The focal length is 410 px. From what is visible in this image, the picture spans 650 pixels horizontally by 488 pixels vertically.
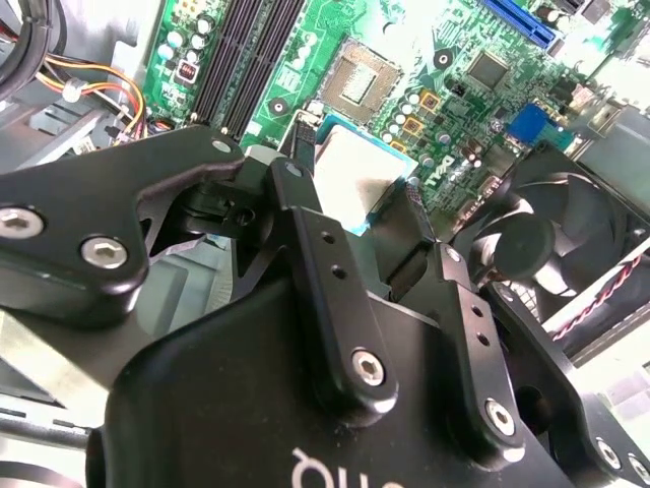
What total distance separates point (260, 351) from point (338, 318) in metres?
0.015

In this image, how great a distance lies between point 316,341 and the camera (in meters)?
0.070

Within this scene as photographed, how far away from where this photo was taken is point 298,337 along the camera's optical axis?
7.4 cm

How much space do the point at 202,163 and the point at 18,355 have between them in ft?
0.179

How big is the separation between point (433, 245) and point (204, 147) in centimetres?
7.4

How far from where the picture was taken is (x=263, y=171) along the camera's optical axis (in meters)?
0.120

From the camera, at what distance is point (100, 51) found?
0.809ft

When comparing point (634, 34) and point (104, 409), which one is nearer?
point (104, 409)

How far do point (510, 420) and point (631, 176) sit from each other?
0.190 m

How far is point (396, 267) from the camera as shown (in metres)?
0.136

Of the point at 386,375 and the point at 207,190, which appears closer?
the point at 386,375

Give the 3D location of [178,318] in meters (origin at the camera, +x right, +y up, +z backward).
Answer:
(-0.106, -0.056, -0.296)

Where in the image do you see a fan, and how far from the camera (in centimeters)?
(538, 244), 19.9 centimeters

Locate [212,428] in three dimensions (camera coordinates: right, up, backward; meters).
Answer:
(-0.015, -0.025, -0.054)

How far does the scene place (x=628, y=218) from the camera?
0.535ft

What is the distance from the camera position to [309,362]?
0.070m

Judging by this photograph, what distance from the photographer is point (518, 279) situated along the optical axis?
0.206 metres

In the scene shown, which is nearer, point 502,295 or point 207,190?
point 207,190
